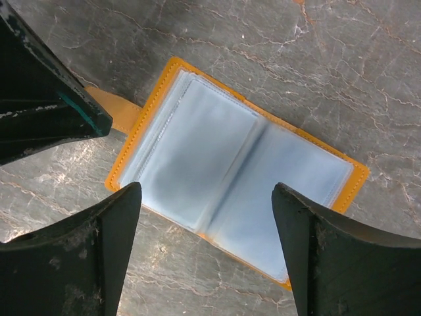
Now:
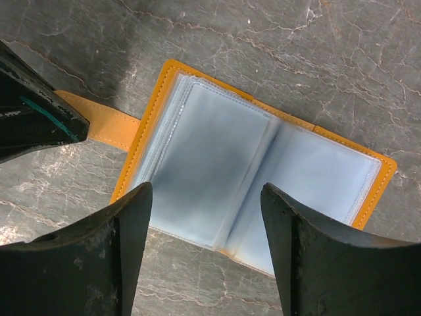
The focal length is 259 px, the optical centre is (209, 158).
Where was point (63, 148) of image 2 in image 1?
[78, 144]
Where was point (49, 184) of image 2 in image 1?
[64, 176]
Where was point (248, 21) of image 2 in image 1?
[243, 36]
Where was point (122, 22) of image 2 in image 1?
[133, 36]
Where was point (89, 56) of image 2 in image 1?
[104, 65]
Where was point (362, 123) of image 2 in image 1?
[347, 127]
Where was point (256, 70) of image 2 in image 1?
[249, 79]
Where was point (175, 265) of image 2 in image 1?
[174, 255]
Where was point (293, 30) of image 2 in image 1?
[282, 44]
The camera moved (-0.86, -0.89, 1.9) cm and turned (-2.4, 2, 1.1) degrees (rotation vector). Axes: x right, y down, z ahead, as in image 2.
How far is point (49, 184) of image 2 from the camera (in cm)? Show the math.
In image 1: (64, 176)
Lens distortion: small
Without the rotation = (64, 176) rotated by (2.4, -2, -1.1) degrees = (53, 168)
Parallax in y = 168 - 184 = -16 px
Pixels from centre = 168 - 158 = 10 px
Depth = (focal length * move down - pixels from centre * move ahead) / parallax = (259 * (-0.89) - 10 * 1.9) / (-16) = (-230.51 - 19) / (-16) = -249.51 / (-16) = 15.6 cm
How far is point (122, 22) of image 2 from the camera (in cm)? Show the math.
In image 1: (133, 36)
Lens distortion: small
Without the rotation = (133, 36) rotated by (2.4, -2, -1.1) degrees = (119, 23)
Parallax in x = 119 - 122 = -3 px, too small to triangulate
Estimated depth ~ 14.9 cm
